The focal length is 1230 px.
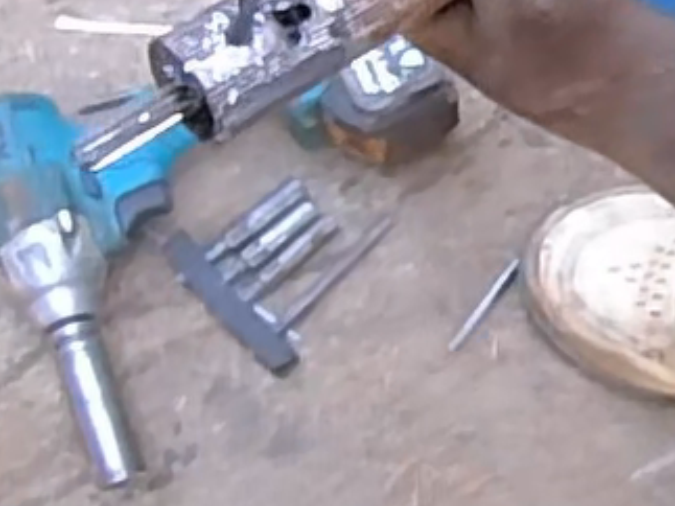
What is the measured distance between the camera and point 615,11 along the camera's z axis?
255 mm

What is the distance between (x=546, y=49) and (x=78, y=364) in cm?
38.0

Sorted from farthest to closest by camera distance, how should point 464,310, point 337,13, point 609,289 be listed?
1. point 464,310
2. point 609,289
3. point 337,13

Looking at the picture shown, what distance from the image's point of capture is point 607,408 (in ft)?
1.96

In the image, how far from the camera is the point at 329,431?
61.0 cm

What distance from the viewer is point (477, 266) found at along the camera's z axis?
622mm

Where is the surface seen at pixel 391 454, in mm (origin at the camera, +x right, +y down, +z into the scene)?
(26, 98, 603)

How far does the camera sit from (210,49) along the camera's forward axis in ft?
0.79

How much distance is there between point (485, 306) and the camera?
2.021ft

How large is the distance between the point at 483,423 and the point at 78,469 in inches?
7.88

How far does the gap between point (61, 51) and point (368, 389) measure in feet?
0.86

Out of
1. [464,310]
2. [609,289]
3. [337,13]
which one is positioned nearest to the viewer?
[337,13]

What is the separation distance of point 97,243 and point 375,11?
369 mm

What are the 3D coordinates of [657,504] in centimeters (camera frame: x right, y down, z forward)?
(15.0, 11.8, 58.0)

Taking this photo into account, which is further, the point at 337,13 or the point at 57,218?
the point at 57,218

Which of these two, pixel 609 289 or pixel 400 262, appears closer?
pixel 609 289

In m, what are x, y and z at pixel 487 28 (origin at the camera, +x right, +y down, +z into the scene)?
(0.034, -0.050, 0.272)

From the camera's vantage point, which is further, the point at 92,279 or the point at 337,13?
the point at 92,279

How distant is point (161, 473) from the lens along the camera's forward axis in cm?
60.6

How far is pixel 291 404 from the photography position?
0.61 m

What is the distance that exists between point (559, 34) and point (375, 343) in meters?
0.37

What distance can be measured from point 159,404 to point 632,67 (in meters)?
0.40

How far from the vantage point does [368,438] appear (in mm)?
607
